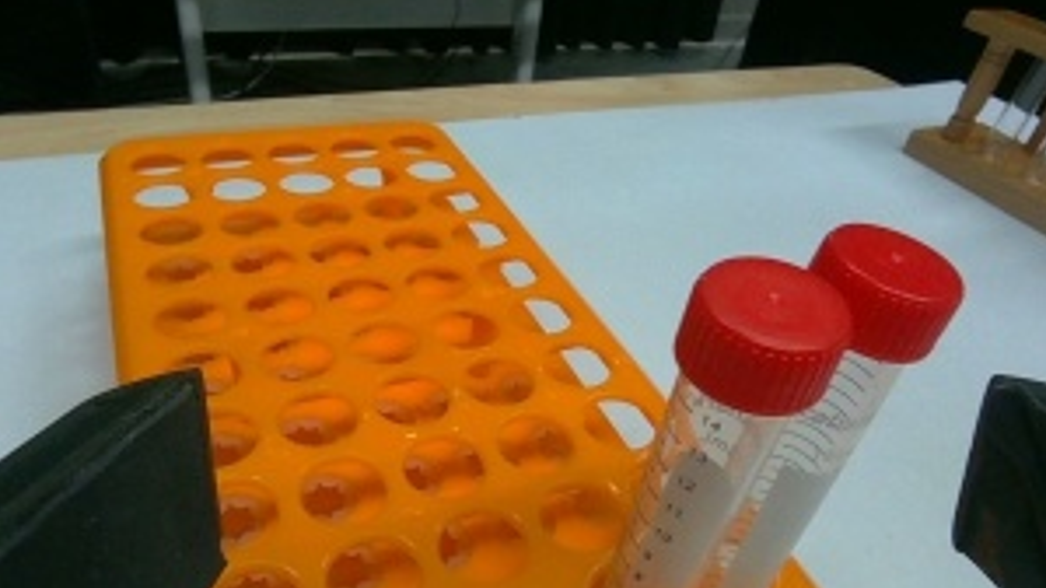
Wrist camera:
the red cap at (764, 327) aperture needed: 2 cm
